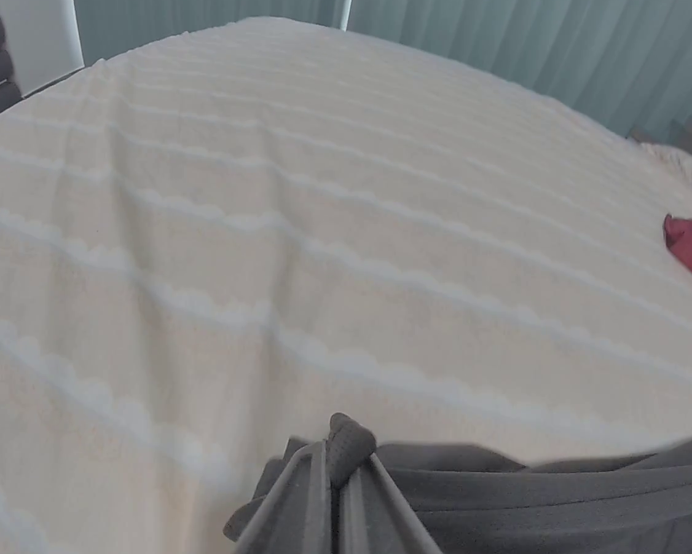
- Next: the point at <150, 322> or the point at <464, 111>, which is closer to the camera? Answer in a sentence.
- The point at <150, 322> is nearer the lens.
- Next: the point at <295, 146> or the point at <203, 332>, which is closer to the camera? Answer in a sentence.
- The point at <203, 332> is nearer the lens.
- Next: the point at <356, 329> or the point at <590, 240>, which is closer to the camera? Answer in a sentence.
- The point at <356, 329> is nearer the lens.
